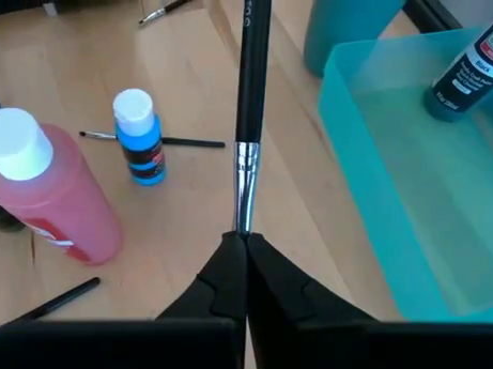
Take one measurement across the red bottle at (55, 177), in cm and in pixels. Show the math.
True size ~ 4.9 cm
Opposite edges: (21, 222), (79, 146)
Apparent size = sqrt((79 - 21)**2 + (222 - 146)**2) = 96 px
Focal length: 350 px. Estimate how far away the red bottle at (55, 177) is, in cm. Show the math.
Distance = focal length * true size / apparent size = 350 * 4.9 / 96 = 17.9 cm
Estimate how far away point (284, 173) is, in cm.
33.4
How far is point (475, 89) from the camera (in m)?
0.32
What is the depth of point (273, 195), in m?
0.33
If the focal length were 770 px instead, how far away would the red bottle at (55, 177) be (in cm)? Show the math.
Distance = focal length * true size / apparent size = 770 * 4.9 / 96 = 39.3 cm
